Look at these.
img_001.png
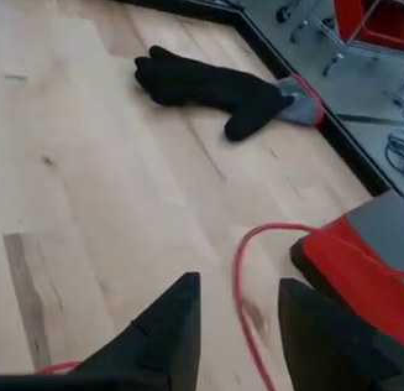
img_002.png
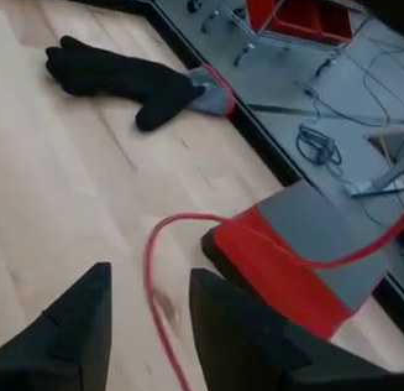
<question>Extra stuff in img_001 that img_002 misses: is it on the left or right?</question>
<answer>Left</answer>
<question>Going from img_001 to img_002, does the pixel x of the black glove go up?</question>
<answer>No</answer>
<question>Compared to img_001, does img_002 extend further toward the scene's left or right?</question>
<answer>Right</answer>
